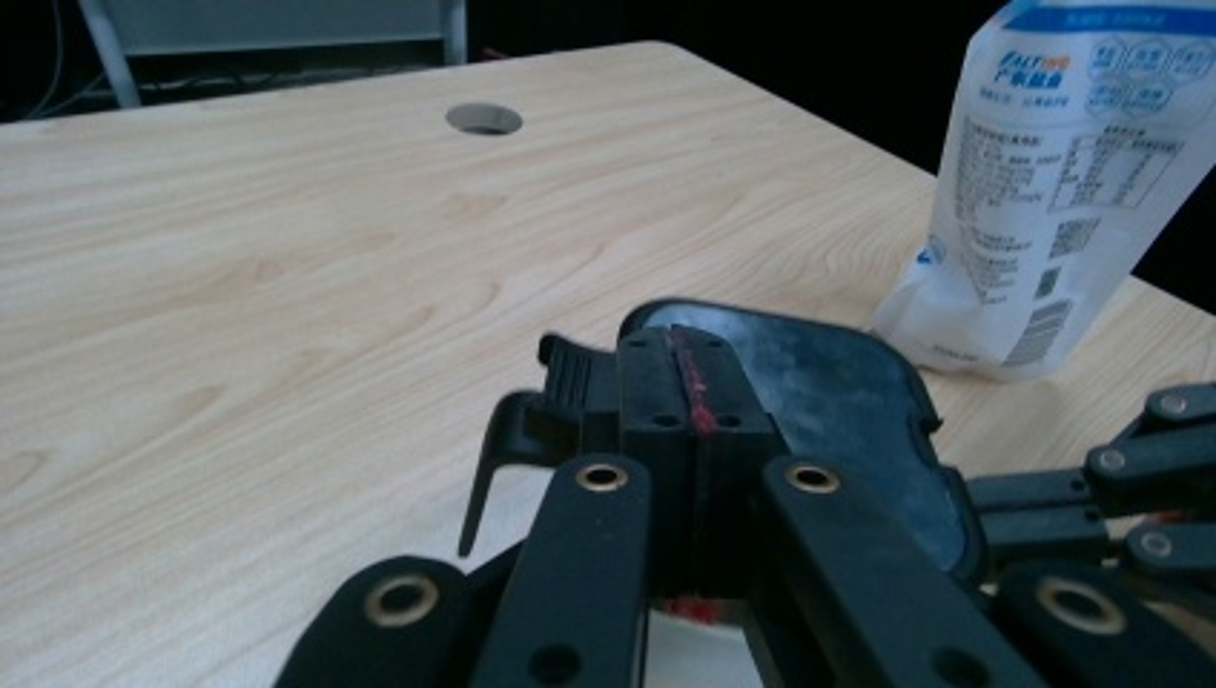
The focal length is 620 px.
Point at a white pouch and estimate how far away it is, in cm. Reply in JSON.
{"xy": [1079, 153], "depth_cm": 21.3}
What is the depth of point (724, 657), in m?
0.173
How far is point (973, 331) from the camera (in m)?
0.263
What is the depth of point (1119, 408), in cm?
28.7
